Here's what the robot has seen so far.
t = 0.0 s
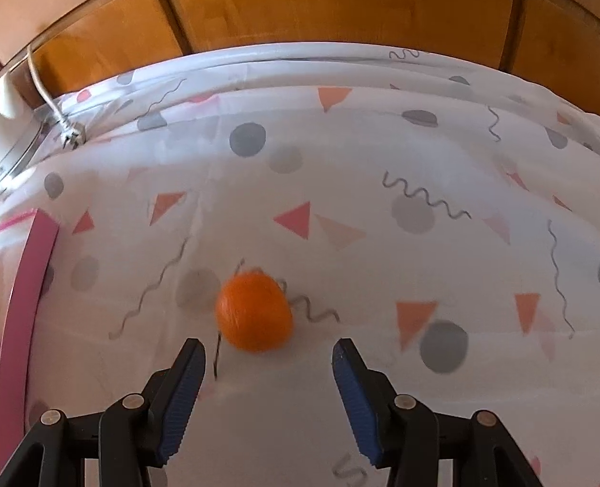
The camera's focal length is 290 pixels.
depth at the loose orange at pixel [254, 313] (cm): 12.9
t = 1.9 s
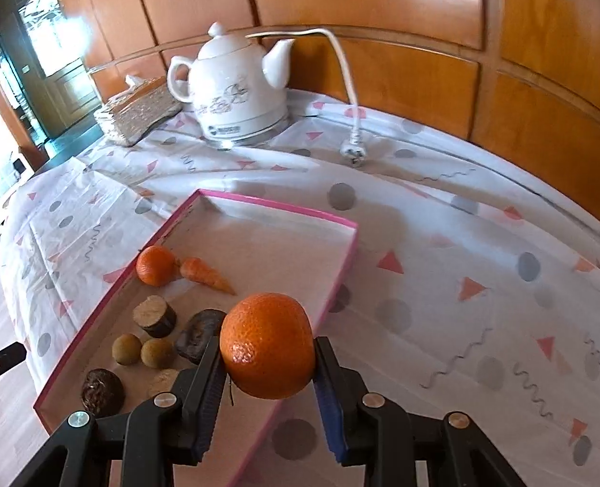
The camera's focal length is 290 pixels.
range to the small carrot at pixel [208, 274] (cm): 25.2
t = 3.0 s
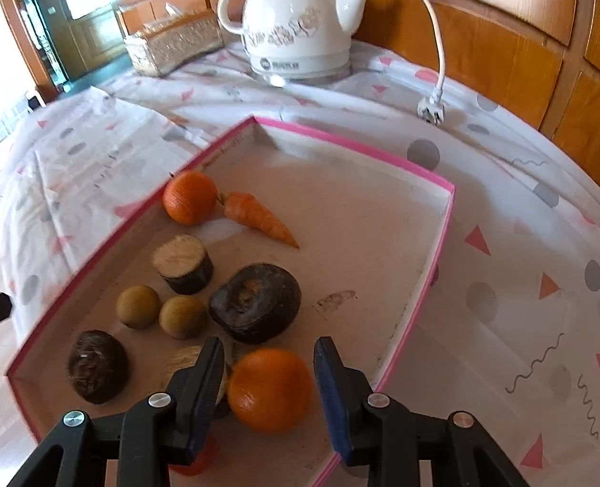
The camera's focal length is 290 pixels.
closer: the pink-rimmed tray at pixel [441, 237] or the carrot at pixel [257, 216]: pink-rimmed tray
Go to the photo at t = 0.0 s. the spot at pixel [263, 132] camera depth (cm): 22.3
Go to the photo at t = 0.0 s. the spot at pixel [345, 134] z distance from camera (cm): 21.5
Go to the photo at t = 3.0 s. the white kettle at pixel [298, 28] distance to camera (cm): 29.2
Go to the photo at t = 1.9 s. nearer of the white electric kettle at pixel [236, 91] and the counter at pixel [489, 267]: counter
